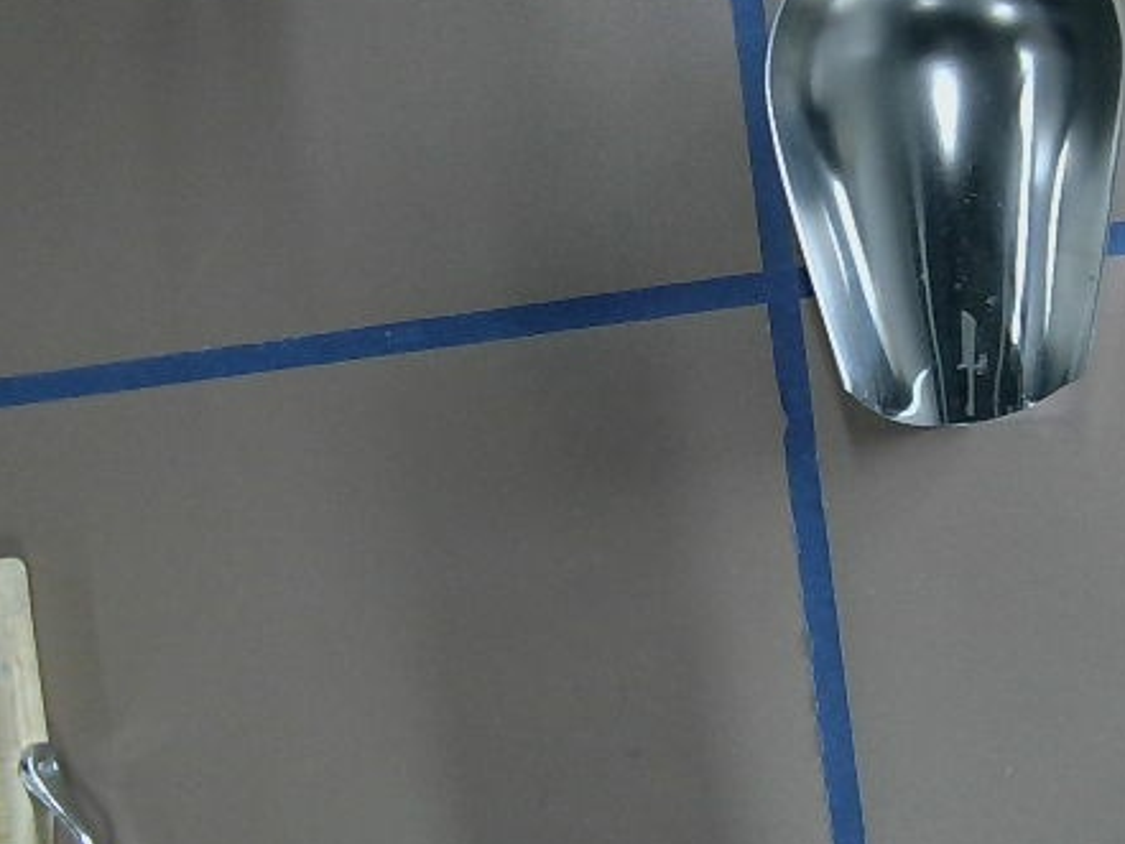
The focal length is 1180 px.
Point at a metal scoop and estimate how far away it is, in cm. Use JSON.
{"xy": [942, 72], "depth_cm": 32.1}
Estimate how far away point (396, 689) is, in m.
0.38
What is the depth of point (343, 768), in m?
0.38
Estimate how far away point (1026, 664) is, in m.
0.35
